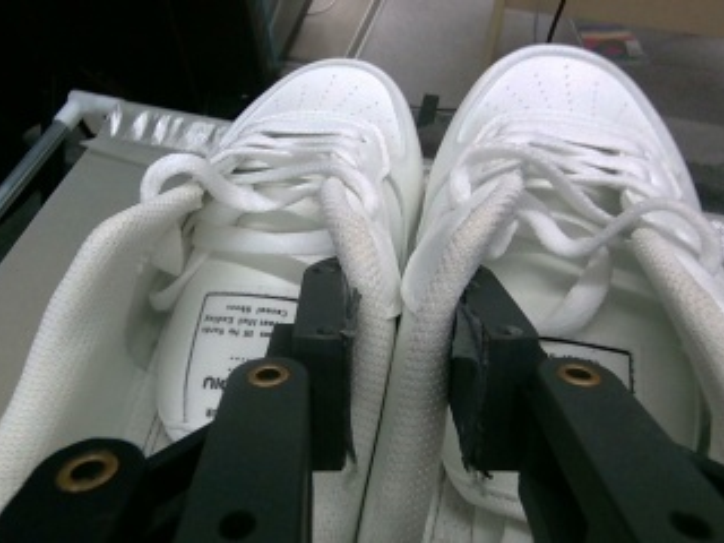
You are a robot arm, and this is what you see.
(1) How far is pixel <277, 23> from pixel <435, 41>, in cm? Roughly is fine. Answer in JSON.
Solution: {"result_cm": 52}
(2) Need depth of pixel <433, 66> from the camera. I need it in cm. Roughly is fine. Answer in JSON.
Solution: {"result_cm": 153}
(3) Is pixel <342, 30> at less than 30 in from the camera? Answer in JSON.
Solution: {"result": false}
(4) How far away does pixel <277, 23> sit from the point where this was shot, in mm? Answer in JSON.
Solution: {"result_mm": 1402}
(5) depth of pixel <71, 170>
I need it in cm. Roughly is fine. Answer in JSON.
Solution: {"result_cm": 28}
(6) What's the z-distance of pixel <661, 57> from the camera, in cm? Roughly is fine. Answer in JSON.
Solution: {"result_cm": 154}
